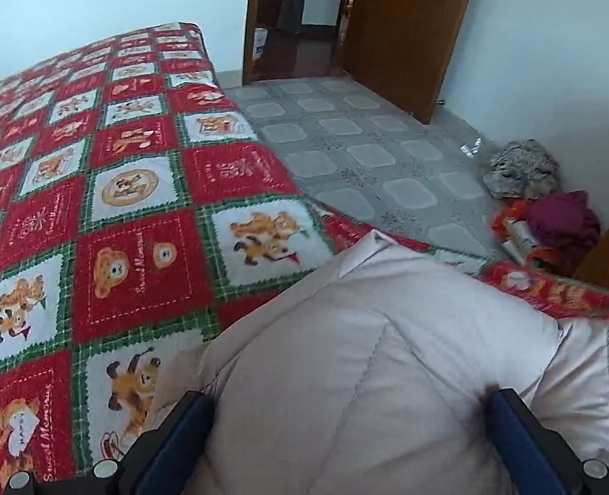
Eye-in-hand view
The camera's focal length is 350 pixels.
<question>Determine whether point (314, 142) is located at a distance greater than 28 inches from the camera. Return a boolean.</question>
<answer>True</answer>
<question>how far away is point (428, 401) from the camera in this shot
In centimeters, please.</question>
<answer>The depth is 10.4 centimeters.</answer>
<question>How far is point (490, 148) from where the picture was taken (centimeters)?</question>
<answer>I'd say 162.0 centimeters.</answer>
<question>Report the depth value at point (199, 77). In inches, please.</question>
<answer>18.0 inches, roughly.</answer>
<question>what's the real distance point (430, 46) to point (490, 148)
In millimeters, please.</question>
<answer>Close to 642 millimeters.</answer>
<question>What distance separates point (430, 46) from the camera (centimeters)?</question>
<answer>Point (430, 46) sits about 161.6 centimeters away.</answer>
